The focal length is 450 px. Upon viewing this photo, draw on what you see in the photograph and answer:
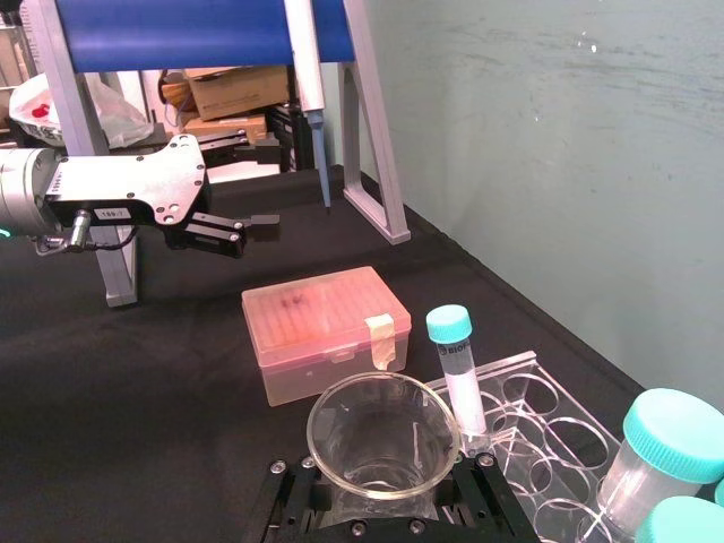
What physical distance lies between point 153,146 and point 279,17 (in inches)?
34.17

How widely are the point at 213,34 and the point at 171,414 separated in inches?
12.94

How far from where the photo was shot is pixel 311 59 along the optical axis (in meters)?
0.424

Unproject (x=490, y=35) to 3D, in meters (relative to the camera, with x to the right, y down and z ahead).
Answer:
(0.222, -0.406, 0.758)

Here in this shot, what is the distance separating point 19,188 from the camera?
263 mm

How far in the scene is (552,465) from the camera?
9.55 inches

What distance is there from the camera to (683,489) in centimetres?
15.9

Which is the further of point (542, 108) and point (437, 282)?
point (542, 108)

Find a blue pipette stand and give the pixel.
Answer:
(194, 28)

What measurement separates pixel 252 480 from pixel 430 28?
3.005 ft

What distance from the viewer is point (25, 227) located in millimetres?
276

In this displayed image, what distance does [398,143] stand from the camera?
1.138 metres

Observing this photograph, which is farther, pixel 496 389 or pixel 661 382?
pixel 661 382

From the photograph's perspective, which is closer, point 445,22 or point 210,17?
point 210,17

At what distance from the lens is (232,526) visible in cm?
25.2

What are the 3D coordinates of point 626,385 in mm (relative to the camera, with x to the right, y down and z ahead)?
(201, 85, 334)

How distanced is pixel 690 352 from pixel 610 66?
0.384 meters

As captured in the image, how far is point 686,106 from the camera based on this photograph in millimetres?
503
